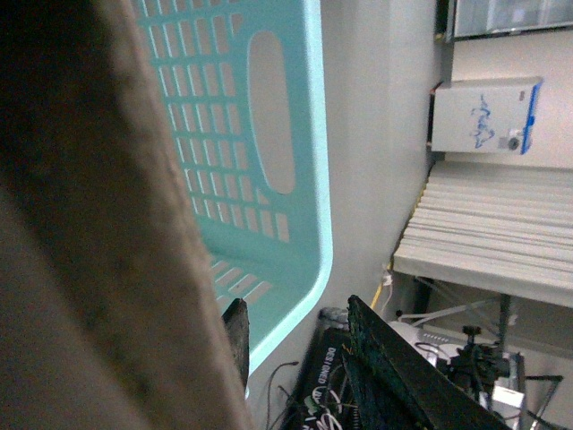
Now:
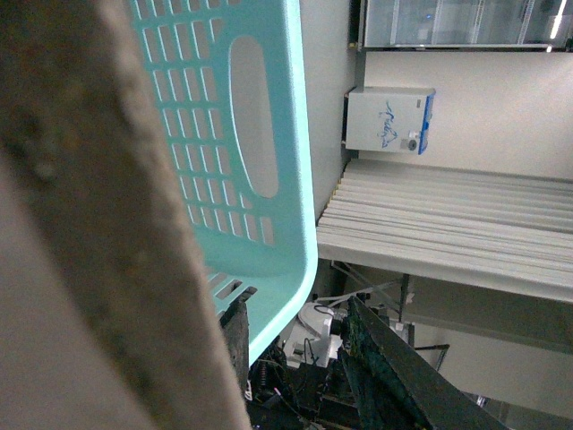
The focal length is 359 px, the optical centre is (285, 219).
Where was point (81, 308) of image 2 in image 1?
on the gripper
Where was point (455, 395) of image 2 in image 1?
on the gripper
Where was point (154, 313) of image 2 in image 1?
on the gripper
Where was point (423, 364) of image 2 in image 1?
on the gripper
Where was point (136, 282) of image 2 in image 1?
on the gripper
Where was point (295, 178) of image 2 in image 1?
moved
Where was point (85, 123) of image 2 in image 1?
on the gripper
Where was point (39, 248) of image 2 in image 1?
on the gripper
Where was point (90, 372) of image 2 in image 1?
on the gripper
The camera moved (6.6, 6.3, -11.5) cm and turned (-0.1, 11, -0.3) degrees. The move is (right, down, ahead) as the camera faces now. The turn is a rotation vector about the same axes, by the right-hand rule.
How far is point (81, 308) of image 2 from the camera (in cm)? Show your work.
Same point in image 1: it moves with the camera, so can't triangulate
Depth by eye ≈ 6.3 cm
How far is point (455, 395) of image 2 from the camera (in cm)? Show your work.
Same point in image 1: it moves with the camera, so can't triangulate
Depth by eye ≈ 6.2 cm
